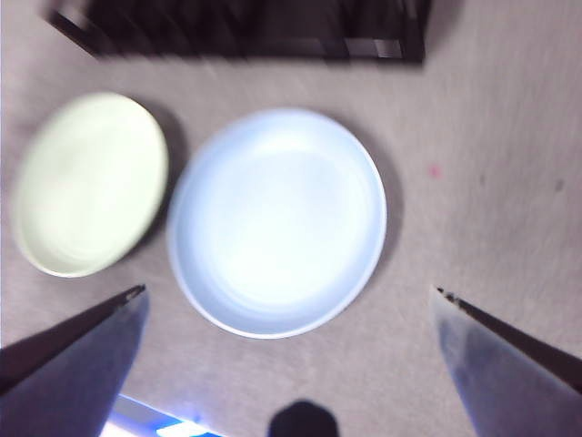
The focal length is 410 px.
Q: Distance of the green plate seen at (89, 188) from the gripper fingertips?
A: 40.5 cm
